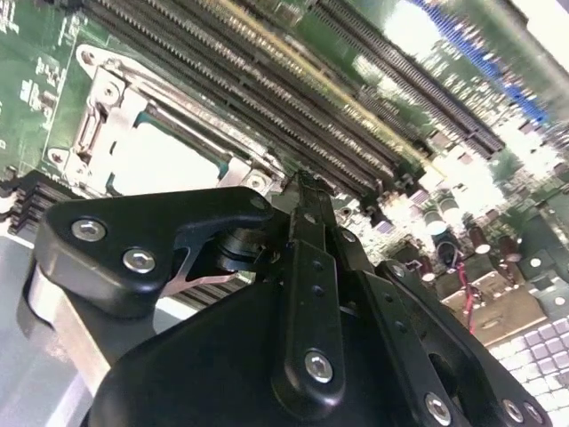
- distance from camera to the cpu at (164, 164): 154 millimeters
- measured depth of the surface at (221, 18): 120 millimeters
- nearer to lens (the surface at (444, 40) / the surface at (40, 66)): the surface at (444, 40)
- the surface at (231, 229) vs the surface at (86, 149) farther: the surface at (86, 149)
- the surface at (523, 189) distance from viewpoint: 152 millimeters
- Distance (the cpu at (164, 164), the surface at (444, 40)): 118 millimeters
- camera depth of the surface at (77, 194): 171 millimeters
